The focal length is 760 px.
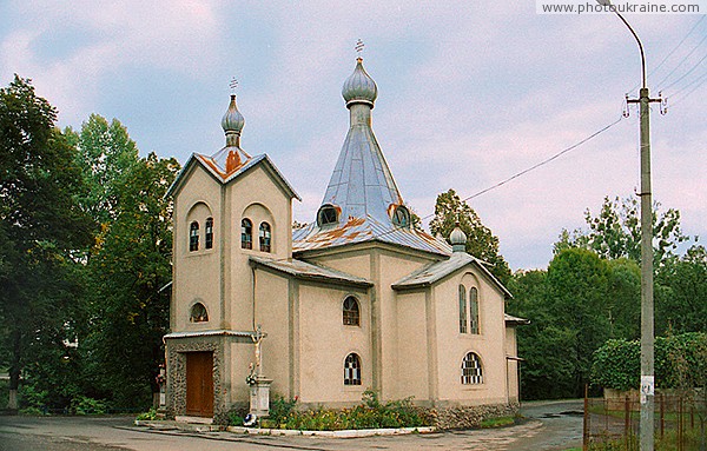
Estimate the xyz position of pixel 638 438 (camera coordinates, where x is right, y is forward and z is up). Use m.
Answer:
(5.80, 15.52, -4.35)

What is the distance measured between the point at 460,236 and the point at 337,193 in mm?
5485

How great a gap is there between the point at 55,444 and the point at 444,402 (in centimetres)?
1314

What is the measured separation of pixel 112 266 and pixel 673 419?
2313 centimetres

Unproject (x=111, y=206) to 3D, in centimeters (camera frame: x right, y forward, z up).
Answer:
(-1452, 4569, 113)

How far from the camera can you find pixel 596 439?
56.0 feet

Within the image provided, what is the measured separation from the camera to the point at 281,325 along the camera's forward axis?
24672 mm

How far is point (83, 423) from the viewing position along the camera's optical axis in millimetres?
26422

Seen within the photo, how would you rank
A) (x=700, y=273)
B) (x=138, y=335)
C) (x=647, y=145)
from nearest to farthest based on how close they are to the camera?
(x=647, y=145) < (x=138, y=335) < (x=700, y=273)

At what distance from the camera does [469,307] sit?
28562mm

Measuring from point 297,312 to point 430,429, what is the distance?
19.5ft

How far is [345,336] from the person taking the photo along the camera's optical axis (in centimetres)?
2603

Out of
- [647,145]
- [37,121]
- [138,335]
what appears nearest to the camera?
[647,145]

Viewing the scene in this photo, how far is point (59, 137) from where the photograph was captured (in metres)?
28.4

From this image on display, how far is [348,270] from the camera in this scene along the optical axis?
1094 inches

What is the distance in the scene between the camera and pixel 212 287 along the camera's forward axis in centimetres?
2547

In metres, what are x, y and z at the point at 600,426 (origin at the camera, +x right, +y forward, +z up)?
(6.46, 19.92, -5.27)

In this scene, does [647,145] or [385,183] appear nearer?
[647,145]

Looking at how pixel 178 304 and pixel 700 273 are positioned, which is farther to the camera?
pixel 700 273

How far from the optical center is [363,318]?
26828mm

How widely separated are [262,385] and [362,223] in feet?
25.8

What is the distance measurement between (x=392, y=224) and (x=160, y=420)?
1103 cm

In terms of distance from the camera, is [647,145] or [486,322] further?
[486,322]
